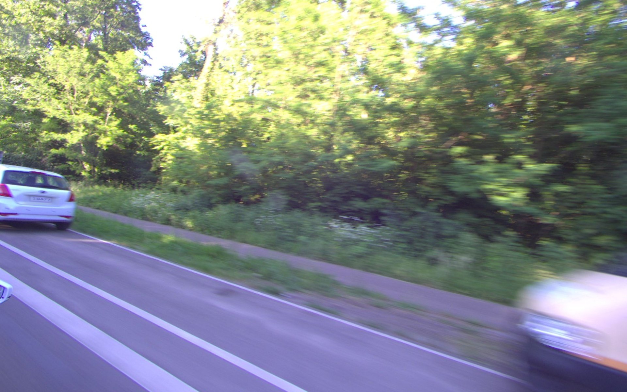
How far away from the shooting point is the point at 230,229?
1131cm

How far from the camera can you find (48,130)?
2188 cm

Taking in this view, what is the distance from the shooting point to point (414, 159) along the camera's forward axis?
11446 mm

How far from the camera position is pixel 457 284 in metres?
7.65

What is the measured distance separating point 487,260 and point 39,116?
2995 centimetres

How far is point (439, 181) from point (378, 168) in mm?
1938

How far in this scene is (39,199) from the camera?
7.69 metres

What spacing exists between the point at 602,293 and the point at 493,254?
653 centimetres

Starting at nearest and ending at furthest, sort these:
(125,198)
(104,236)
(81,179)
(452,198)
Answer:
(104,236)
(452,198)
(125,198)
(81,179)

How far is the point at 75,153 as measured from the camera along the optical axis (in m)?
23.9

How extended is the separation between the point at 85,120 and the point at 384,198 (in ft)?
68.1

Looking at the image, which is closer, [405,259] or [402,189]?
[405,259]

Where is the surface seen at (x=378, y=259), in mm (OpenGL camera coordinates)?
(1736, -1443, -8815)

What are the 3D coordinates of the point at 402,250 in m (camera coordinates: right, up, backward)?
(2.49, -1.23, -9.15)

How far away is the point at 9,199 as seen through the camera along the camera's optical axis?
7269 mm

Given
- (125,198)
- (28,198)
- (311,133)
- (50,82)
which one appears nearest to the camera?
(28,198)

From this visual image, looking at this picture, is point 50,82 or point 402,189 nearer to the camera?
point 402,189

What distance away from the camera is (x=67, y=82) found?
875 inches

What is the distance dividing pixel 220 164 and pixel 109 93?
15308 millimetres

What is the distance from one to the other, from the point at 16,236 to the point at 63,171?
22.1 m

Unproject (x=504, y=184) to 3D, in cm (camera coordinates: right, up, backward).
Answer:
(522, 53, -888)

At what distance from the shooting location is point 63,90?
24.0 m
